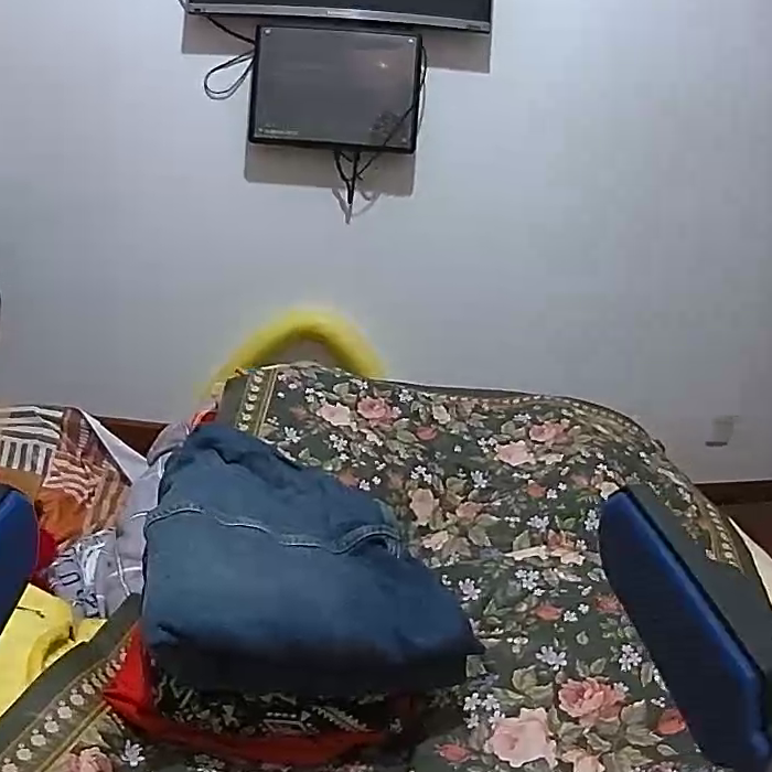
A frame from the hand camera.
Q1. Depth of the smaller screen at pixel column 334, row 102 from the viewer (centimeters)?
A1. 148.2 centimeters

